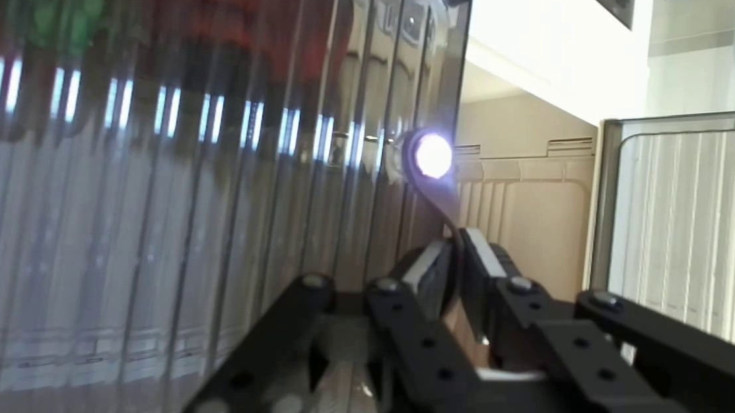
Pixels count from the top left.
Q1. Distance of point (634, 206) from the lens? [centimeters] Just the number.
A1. 30.9

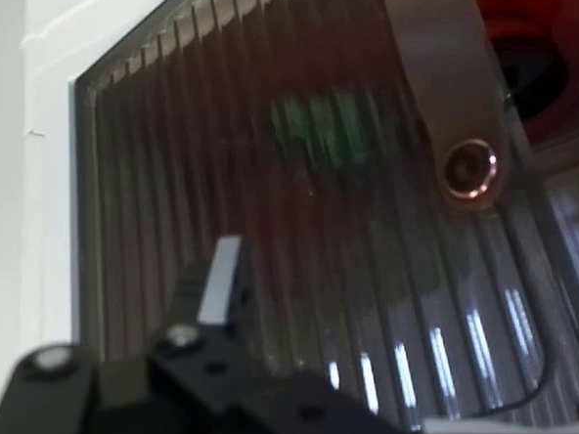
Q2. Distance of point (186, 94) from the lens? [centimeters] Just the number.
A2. 31.0

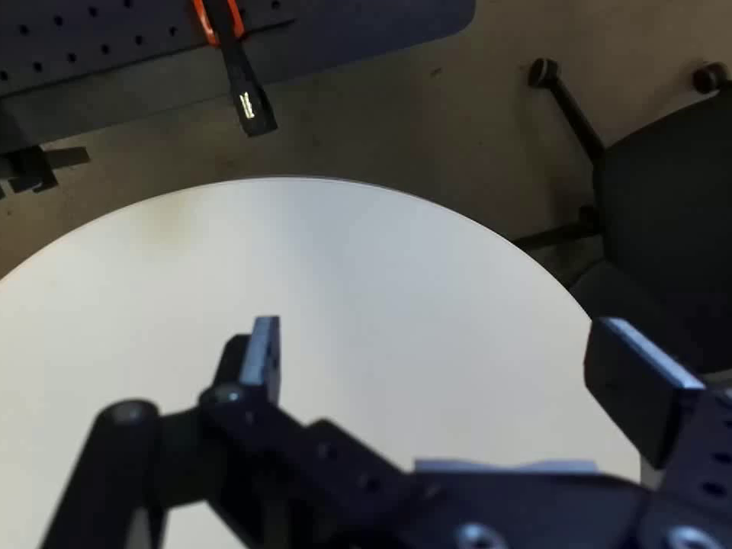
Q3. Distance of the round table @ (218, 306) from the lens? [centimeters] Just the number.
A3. 51.6

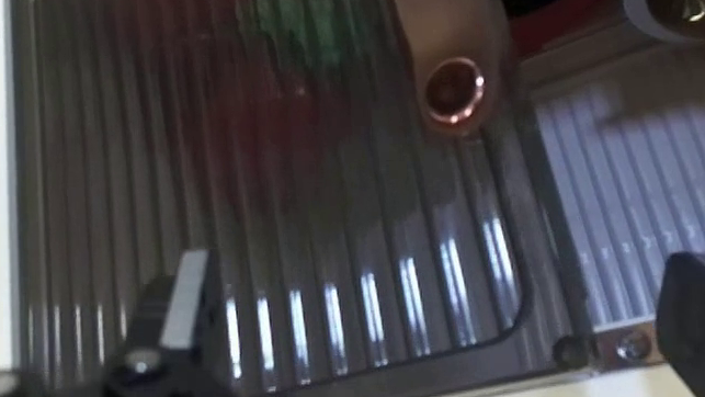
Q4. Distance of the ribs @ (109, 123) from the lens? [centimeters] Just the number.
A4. 28.4

